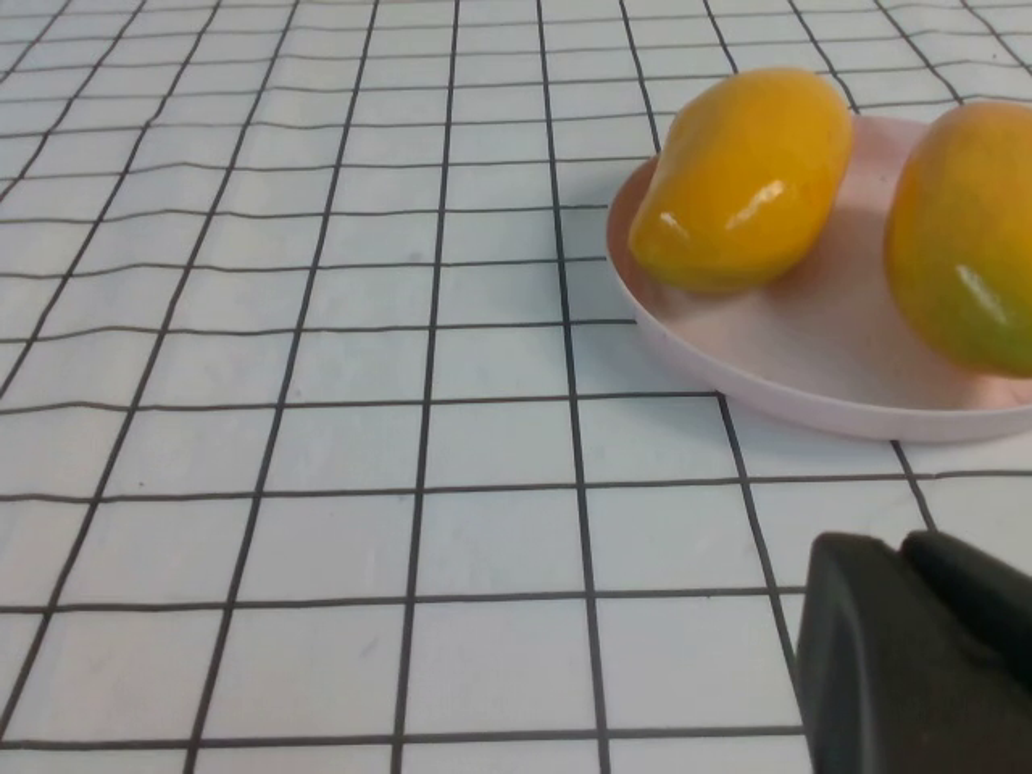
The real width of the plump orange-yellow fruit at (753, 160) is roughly 61mm.
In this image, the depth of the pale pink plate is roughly 328mm.
